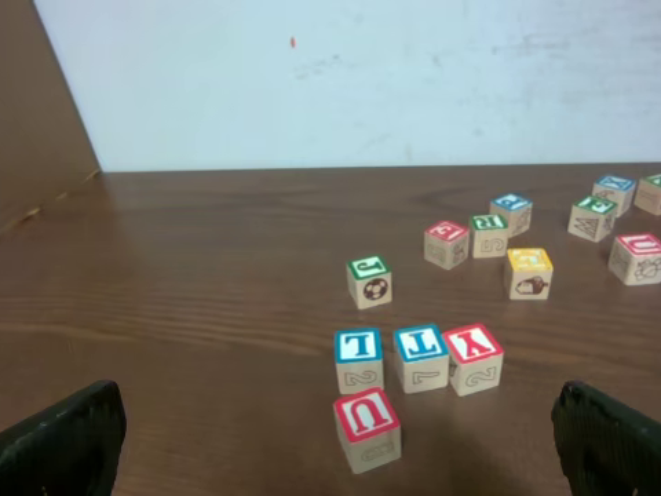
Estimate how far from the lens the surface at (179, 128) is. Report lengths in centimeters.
65.1 centimeters.
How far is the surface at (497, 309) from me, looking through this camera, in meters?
0.353 meters.
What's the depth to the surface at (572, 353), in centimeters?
30.9 centimeters.
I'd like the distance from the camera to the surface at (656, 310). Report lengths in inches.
13.1 inches.
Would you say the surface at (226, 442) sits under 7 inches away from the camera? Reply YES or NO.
NO.
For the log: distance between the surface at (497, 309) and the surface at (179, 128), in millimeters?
512 millimeters.
